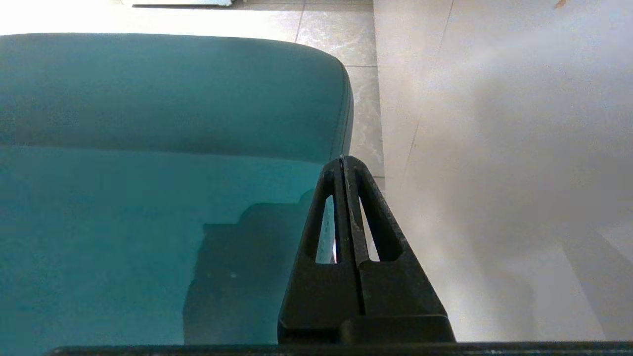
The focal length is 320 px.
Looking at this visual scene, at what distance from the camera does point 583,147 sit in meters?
0.143

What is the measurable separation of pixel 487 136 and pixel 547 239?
0.099m

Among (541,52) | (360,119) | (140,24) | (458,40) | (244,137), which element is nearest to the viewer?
(541,52)

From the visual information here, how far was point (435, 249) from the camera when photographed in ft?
1.254

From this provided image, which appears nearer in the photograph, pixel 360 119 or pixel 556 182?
pixel 556 182

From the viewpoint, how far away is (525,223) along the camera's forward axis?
19.3 cm

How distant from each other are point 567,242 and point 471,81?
6.92 inches

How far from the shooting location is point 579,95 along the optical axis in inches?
5.77

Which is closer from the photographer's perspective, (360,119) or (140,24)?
(360,119)

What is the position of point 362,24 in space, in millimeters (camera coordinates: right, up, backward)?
(215, 753, -1554)

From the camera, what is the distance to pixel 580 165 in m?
0.145

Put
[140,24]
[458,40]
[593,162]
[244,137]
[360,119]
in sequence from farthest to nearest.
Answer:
[140,24] → [360,119] → [458,40] → [244,137] → [593,162]

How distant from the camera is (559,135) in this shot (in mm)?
160

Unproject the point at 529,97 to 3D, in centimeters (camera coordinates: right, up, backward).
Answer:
(12.6, 4.9, -18.9)

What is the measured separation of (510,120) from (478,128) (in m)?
0.053

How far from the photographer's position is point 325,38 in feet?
4.926

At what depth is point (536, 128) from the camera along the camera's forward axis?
0.181 m

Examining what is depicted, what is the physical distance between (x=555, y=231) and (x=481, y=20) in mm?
190

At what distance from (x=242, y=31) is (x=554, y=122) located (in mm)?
1635

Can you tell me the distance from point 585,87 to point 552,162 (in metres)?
0.040

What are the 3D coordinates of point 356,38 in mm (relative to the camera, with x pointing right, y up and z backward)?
(178, 657, -1486)

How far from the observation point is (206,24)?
5.308 feet
